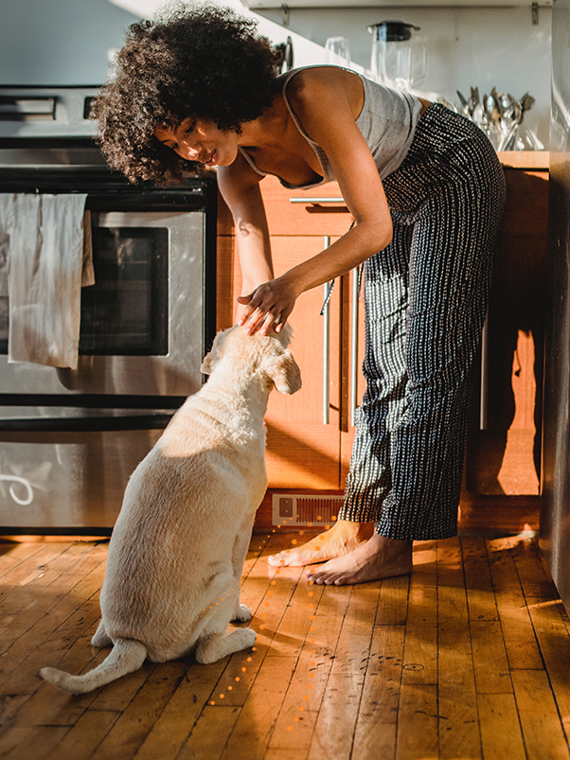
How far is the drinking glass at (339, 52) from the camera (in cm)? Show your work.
Edges: (338, 36), (338, 65)
Physical span ≈ 11.0 cm
Span in the image = 65 - 36 = 29 px
Focal length ≈ 780 px
Depth = focal length * physical span / span in the image = 780 * 11.0 / 29 = 295.9 cm
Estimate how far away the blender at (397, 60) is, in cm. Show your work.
Edges: (398, 21), (398, 89)
Physical span ≈ 25.4 cm
Span in the image = 89 - 21 = 68 px
Depth = focal length * physical span / span in the image = 780 * 25.4 / 68 = 291.4 cm
